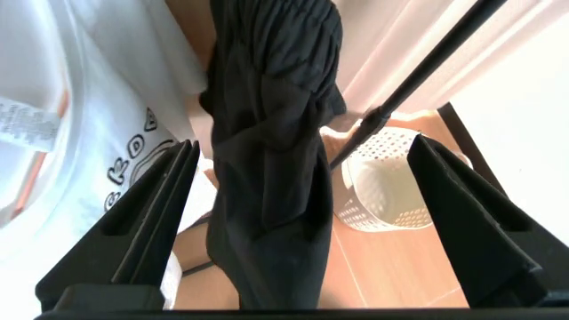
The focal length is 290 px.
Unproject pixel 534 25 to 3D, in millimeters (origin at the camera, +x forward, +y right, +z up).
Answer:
(1046, 913, 486)

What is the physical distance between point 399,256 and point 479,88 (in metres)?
0.90

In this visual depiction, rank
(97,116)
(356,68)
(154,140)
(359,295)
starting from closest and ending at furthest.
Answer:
1. (97,116)
2. (154,140)
3. (356,68)
4. (359,295)

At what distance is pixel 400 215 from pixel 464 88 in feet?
2.51

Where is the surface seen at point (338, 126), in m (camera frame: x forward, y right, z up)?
(1.328, 0.253, 0.150)

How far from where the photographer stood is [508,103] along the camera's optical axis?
1.28m

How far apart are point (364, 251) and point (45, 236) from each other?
120.2cm

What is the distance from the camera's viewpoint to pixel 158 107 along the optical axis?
393 millimetres

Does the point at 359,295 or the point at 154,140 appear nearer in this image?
the point at 154,140

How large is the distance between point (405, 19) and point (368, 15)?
12.1 centimetres

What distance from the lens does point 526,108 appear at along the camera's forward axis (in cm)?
121.1

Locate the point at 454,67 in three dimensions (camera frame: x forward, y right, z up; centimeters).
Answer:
(120.4, 71.8, 38.5)

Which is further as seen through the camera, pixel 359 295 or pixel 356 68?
pixel 359 295

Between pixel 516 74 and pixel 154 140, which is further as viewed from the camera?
pixel 516 74

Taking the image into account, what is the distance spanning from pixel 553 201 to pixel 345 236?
87.3 cm

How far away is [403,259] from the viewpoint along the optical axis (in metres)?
1.28

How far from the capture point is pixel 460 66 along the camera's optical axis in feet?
3.96

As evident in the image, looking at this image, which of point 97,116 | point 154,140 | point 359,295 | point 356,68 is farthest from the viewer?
point 359,295

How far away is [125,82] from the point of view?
1.058ft

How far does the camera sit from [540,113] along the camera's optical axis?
3.816 feet

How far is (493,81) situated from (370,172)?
2.282 feet

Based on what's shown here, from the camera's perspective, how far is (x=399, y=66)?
3.202 ft

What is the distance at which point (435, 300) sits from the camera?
48.30 inches
